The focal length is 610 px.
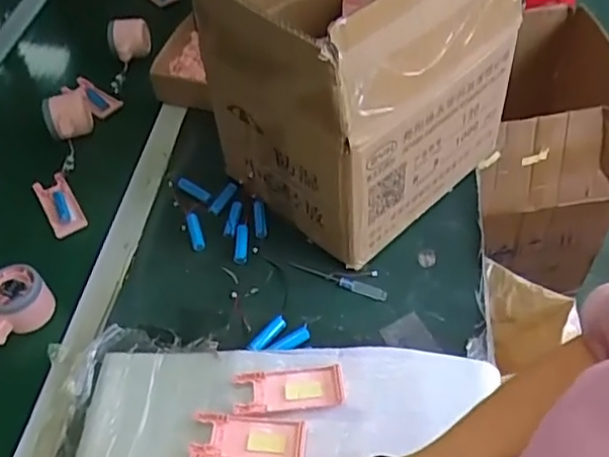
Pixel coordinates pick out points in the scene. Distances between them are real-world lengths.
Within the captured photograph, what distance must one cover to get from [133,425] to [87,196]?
0.334 m

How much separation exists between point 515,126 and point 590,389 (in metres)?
0.955

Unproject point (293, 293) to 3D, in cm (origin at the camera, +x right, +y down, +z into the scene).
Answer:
(-1.2, 7.2, 67.4)

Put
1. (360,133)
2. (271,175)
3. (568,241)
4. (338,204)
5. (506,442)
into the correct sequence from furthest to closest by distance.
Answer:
(568,241)
(271,175)
(338,204)
(360,133)
(506,442)

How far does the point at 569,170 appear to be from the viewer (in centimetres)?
124.1

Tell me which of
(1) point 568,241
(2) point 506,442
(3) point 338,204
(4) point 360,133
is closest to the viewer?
(2) point 506,442

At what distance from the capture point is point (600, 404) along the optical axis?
0.797 feet

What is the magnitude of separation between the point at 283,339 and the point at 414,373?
0.448 ft

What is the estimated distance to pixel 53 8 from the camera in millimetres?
1359

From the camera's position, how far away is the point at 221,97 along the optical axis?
657 mm

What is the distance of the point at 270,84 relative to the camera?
22.27 inches

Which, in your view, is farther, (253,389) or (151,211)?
(151,211)

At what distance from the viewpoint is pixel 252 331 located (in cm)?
65.4

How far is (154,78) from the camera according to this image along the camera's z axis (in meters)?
0.850

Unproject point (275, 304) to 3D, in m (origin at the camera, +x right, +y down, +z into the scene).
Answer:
(-0.031, 0.083, 0.667)

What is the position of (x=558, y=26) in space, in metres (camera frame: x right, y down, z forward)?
(0.581, -0.461, 1.402)

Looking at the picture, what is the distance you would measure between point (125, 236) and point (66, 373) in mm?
187

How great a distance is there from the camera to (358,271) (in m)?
0.690

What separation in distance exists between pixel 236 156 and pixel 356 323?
0.803ft

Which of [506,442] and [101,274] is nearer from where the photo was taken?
[506,442]

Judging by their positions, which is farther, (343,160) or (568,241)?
(568,241)

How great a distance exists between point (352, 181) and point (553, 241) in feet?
2.952

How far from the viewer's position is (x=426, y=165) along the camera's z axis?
26.12 inches
